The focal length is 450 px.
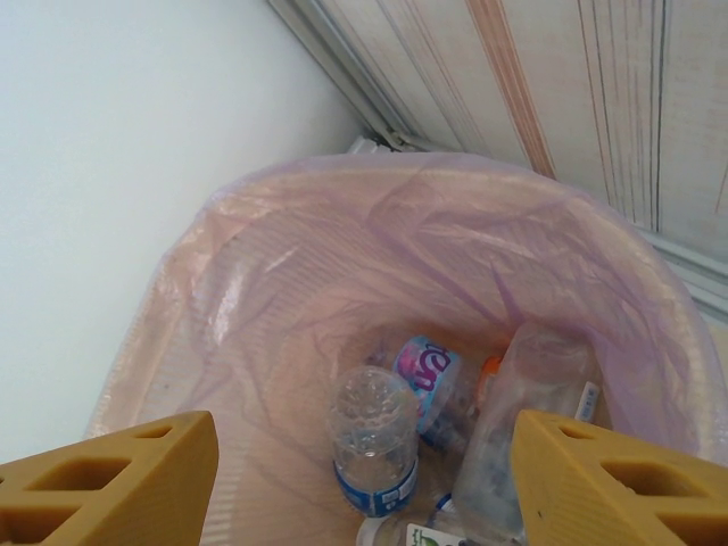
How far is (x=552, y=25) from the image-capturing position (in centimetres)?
28.9

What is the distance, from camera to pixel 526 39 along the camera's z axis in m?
0.317

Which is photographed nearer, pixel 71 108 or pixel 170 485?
pixel 170 485

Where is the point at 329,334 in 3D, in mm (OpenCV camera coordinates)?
(-26, 53, 366)

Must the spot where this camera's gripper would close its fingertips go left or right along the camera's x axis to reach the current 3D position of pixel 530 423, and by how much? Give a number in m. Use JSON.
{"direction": "right", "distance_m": 0.032}

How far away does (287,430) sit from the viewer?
34.0cm

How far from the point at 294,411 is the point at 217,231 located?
162 mm

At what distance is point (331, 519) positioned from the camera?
366mm

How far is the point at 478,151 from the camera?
0.547 meters

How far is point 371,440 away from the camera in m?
0.303

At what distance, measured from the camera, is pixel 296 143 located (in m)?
0.645

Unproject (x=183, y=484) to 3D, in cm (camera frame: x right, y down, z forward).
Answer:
(-3.2, 3.8, 7.9)

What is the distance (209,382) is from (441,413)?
18.5 cm

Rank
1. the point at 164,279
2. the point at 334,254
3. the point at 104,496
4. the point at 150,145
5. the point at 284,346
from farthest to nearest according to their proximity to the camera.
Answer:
the point at 150,145 > the point at 284,346 > the point at 334,254 > the point at 164,279 > the point at 104,496

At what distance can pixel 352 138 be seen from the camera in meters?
0.701

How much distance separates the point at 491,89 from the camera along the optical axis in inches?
15.94

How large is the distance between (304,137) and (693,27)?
0.492m

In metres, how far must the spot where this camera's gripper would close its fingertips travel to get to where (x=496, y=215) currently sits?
0.110

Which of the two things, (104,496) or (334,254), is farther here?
(334,254)

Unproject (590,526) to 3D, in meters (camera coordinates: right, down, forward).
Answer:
(0.033, 0.037, 0.064)

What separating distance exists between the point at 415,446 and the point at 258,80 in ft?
1.544

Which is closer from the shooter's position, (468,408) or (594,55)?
(594,55)

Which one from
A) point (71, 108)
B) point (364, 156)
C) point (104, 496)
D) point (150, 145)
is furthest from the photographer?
point (150, 145)

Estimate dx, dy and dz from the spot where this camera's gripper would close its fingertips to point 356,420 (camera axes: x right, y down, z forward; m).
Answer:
(-0.004, 0.070, 0.215)

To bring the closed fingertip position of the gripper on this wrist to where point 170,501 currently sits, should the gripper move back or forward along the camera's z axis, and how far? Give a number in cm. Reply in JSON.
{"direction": "back", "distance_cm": 2.0}

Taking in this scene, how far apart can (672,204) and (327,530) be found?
1.296 ft

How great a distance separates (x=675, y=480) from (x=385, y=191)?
15.4cm
